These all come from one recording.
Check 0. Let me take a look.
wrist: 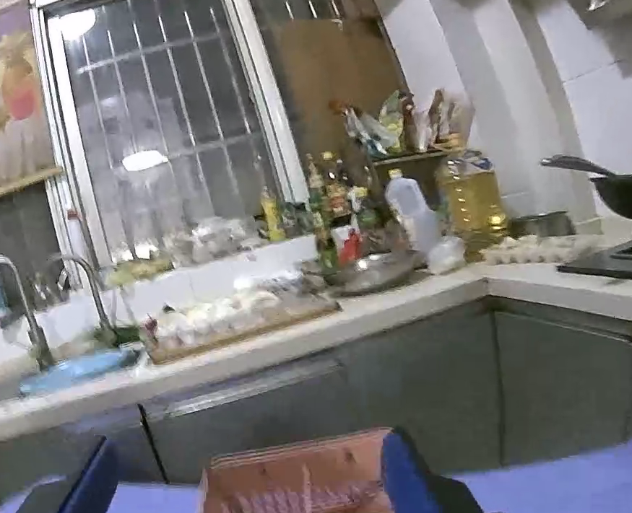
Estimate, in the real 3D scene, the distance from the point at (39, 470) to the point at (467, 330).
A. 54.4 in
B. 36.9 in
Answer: B.
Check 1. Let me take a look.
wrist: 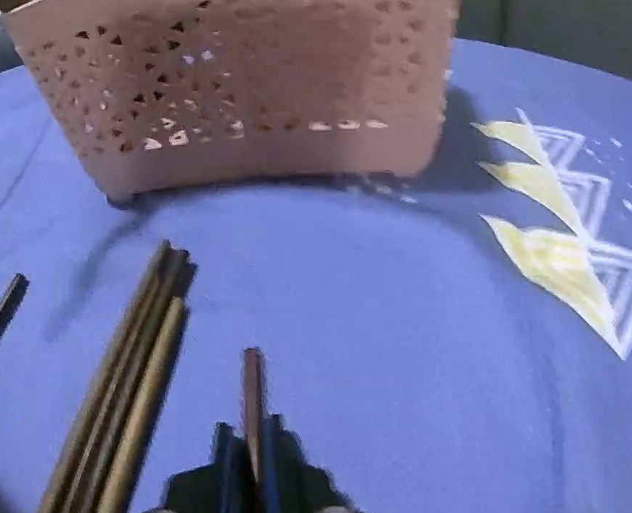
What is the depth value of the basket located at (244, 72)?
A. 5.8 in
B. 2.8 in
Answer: A.
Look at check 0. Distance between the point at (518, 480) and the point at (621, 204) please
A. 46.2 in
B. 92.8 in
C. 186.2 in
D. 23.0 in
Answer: D.
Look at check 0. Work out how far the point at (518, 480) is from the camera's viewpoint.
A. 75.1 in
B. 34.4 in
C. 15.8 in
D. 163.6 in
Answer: C.
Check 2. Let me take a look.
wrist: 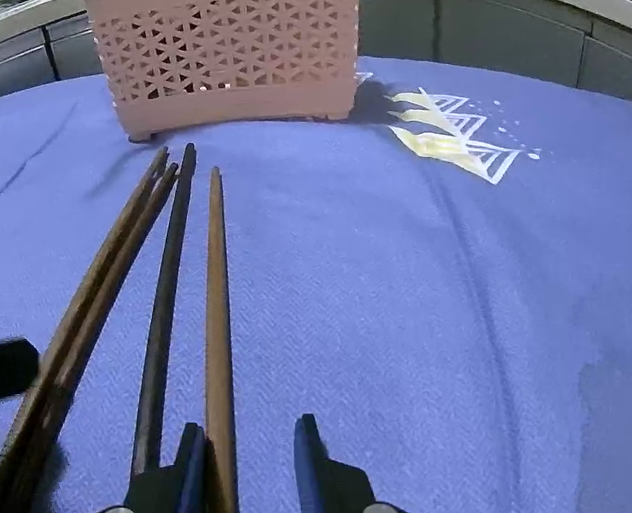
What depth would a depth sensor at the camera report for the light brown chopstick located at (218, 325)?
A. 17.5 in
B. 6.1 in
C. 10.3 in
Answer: B.
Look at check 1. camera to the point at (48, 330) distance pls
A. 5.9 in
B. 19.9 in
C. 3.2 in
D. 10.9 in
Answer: A.
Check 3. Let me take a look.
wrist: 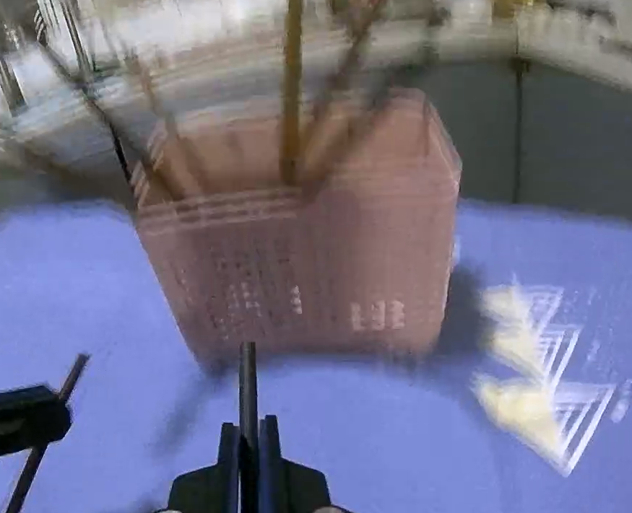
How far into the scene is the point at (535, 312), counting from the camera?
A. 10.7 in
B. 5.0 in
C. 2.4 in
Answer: A.
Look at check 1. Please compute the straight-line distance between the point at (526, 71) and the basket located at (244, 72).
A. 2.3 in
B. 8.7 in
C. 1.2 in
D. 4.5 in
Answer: B.
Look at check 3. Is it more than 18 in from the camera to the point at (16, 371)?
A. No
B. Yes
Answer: A.
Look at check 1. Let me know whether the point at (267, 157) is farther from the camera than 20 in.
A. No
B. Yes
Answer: A.
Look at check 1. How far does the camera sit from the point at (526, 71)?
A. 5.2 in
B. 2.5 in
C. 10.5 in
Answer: C.
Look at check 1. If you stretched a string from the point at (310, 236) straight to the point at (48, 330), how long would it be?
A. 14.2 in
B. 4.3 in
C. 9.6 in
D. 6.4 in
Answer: B.
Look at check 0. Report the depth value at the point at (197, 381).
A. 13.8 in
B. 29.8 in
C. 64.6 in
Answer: B.
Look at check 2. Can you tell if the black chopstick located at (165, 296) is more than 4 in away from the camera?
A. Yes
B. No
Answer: A.
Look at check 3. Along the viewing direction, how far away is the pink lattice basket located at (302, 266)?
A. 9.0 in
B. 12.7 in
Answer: A.
